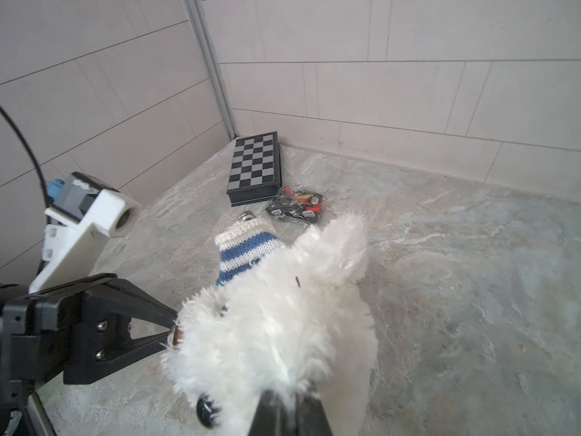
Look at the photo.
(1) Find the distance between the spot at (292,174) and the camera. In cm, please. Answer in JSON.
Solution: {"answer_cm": 63.8}
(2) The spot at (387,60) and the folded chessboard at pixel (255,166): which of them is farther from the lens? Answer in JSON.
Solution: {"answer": "folded chessboard at pixel (255,166)"}
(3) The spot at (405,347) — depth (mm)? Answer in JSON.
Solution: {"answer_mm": 320}
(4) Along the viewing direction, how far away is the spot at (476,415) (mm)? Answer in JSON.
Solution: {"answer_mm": 263}
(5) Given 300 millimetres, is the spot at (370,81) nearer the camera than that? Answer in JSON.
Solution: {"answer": false}
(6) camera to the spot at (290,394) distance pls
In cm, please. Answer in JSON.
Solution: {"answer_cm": 6.7}
